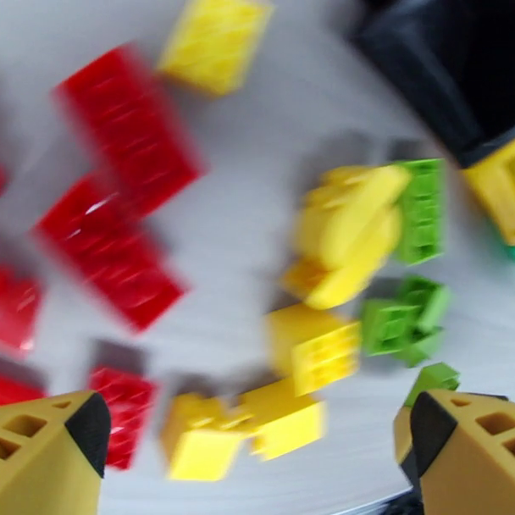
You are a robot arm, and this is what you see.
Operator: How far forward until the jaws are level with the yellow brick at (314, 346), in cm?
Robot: 6.6 cm
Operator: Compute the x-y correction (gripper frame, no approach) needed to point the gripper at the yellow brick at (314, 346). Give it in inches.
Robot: Right by 1.1 in, down by 1.2 in
